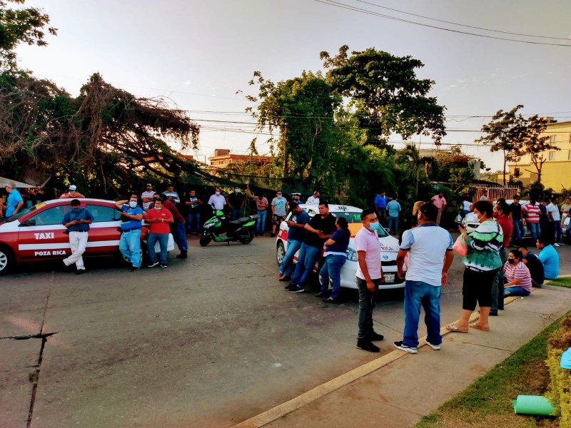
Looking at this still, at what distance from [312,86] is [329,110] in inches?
62.0

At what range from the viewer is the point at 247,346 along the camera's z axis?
5.37 meters

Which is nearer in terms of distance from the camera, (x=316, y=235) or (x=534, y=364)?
(x=534, y=364)

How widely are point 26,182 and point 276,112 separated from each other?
34.4ft

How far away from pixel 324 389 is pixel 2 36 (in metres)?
18.2

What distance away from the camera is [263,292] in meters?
7.95

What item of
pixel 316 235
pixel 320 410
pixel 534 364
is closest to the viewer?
pixel 320 410

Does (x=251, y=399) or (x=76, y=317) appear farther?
(x=76, y=317)

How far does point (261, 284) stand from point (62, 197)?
6.01 m

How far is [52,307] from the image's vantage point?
22.0 ft

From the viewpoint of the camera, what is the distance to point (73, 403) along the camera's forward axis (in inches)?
153

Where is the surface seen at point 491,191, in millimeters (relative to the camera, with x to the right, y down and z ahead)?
(13792, -1506, 27016)

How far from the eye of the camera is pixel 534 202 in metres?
15.2

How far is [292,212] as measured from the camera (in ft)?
28.7

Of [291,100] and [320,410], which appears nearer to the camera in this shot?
[320,410]

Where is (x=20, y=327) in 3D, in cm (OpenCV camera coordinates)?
(-382, 164, 580)

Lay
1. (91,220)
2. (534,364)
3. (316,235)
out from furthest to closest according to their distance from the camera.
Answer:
(91,220)
(316,235)
(534,364)

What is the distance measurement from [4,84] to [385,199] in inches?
615

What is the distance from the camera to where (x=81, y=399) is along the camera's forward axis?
3.96 metres

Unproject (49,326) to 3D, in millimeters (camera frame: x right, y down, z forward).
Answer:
(-3436, 1637, 5875)

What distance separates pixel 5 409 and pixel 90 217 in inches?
234

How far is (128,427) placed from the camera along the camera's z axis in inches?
139

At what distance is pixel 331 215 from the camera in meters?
7.82
